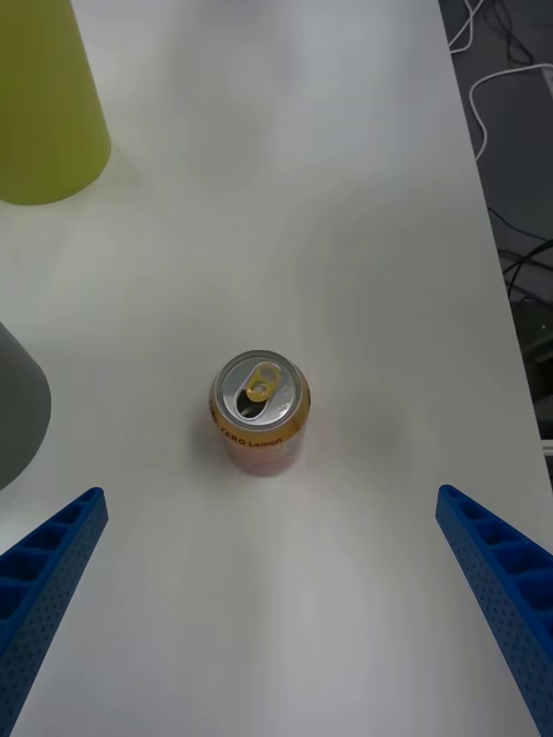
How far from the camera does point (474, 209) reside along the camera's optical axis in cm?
50.5

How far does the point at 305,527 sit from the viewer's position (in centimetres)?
37.0

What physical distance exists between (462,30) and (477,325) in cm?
222.0

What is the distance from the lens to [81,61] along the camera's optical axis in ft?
1.47

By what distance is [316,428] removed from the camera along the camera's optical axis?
404mm

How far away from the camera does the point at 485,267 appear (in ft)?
1.55

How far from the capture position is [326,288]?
0.46 meters

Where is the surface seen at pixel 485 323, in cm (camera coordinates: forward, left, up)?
(44.6, -20.8, 4.7)

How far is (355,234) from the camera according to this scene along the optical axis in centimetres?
49.2

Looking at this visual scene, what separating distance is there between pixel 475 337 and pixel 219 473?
0.28 meters

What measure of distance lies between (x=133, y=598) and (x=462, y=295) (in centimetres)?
40.9

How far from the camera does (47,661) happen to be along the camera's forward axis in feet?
1.10

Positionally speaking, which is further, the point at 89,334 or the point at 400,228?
the point at 400,228

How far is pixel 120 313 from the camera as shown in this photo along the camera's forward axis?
0.46 metres

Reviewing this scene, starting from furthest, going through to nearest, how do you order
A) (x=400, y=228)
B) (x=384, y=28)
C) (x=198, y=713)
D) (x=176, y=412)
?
1. (x=384, y=28)
2. (x=400, y=228)
3. (x=176, y=412)
4. (x=198, y=713)

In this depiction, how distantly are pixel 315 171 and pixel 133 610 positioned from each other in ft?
1.59

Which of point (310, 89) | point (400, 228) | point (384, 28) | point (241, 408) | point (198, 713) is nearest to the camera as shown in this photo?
point (241, 408)

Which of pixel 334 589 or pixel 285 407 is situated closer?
pixel 285 407

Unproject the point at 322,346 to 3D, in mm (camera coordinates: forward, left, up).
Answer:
(437, -46, 24)

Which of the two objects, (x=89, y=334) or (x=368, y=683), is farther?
(x=89, y=334)

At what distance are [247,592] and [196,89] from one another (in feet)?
1.98

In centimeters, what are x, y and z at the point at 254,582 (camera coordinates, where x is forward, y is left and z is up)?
(35.5, 1.6, -16.6)

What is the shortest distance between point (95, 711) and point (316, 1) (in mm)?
893
